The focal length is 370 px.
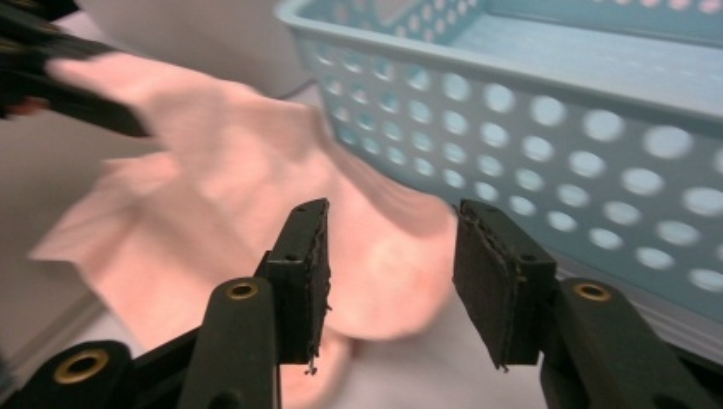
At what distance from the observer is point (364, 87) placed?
0.154m

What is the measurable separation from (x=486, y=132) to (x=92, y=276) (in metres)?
0.182

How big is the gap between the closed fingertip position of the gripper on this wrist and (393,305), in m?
0.033

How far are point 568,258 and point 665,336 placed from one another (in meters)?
0.039

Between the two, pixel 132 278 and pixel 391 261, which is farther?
pixel 132 278

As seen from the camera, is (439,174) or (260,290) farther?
(439,174)

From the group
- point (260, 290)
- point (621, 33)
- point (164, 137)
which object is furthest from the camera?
point (621, 33)

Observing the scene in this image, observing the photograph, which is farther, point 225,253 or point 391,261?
point 225,253

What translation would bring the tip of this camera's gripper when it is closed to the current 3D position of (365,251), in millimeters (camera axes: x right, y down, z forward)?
(-7, 12, 32)

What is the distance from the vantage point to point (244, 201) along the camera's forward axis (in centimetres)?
13.7

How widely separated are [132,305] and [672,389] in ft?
0.607

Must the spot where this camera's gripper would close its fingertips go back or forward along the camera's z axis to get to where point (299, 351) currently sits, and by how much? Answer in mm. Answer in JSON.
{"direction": "back", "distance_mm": 40}

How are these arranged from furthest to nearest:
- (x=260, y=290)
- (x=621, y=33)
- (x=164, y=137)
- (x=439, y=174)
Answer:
(x=621, y=33)
(x=439, y=174)
(x=164, y=137)
(x=260, y=290)

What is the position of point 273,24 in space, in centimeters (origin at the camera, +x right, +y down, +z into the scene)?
(-5.1, -10.7, 21.9)

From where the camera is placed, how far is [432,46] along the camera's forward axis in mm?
119

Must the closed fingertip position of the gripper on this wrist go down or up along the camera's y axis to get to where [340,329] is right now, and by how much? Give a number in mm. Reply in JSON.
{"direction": "down", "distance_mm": 38}

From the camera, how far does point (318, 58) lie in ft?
0.518

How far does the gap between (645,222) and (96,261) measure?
0.220 metres

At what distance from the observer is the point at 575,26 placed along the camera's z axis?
259 millimetres

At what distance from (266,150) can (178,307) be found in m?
0.082

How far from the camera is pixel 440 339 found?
0.139 m

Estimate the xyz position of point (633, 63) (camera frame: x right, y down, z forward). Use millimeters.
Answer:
(167, -86, 225)

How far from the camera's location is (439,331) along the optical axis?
5.45 inches

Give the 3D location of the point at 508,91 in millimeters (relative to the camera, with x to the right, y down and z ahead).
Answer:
(45, -34, 112)

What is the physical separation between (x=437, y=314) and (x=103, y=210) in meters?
0.179

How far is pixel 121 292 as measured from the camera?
166 mm

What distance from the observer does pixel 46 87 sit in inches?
5.02
